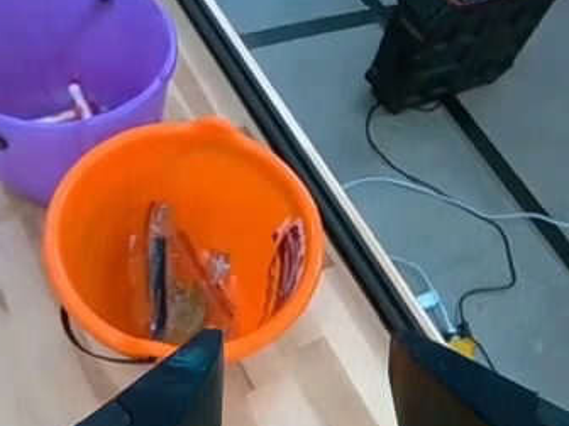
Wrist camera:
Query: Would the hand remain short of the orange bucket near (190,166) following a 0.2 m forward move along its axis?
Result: Yes
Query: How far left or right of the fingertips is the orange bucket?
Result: About 0.066 m left.
